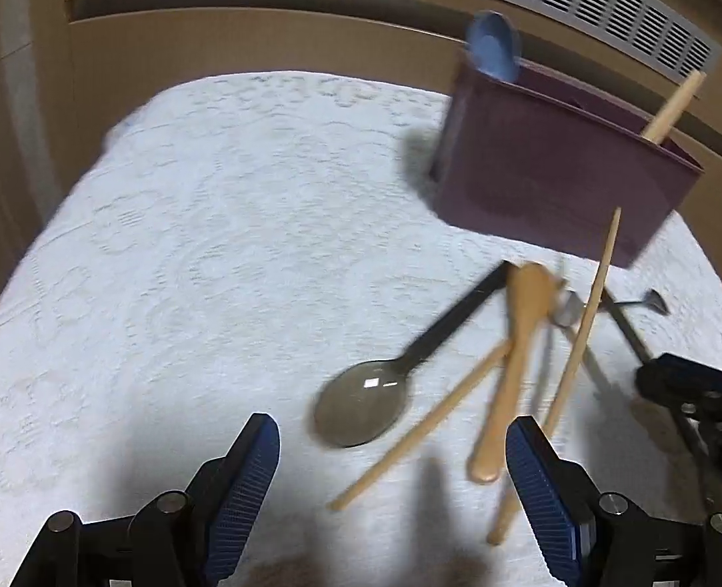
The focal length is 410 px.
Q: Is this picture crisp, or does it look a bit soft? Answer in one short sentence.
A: It looks a bit soft and blurry rather than crisp.
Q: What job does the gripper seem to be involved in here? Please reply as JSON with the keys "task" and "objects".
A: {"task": "sorting or picking up utensils, perhaps to put them in the container", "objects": ["spoons", "wooden sticks", "container"]}
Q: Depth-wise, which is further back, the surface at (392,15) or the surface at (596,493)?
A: I think the surface at (392,15).
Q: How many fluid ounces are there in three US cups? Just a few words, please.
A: 24 US fluid ounces
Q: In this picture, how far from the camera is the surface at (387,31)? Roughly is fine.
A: About 341 mm.
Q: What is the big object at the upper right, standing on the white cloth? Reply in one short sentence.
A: It is a dark purple, open-topped container.
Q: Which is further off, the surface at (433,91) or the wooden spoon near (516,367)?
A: The surface at (433,91), it's more distant.
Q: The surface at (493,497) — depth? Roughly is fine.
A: Roughly 152 mm from the viewpoint.
